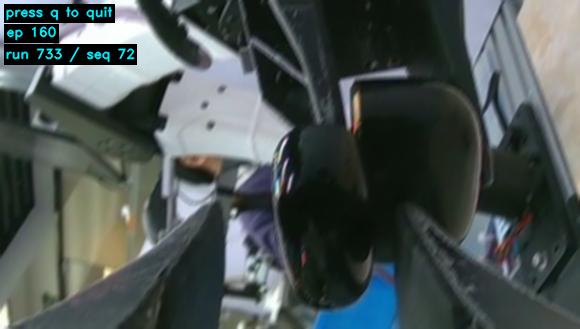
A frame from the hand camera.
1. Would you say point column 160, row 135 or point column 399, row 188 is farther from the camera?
Farther: point column 160, row 135
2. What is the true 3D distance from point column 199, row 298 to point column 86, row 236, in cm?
About 415.8 cm, straight-line.
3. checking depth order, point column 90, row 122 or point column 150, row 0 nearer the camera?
The nearer one is point column 150, row 0.
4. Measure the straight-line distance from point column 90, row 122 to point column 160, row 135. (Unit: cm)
Best guess: 5.8 cm.
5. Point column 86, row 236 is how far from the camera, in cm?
Roughly 405.1 cm.
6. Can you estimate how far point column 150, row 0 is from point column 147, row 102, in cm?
Close to 32.3 cm.
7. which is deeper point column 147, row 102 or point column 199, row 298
Point column 147, row 102 is farther.
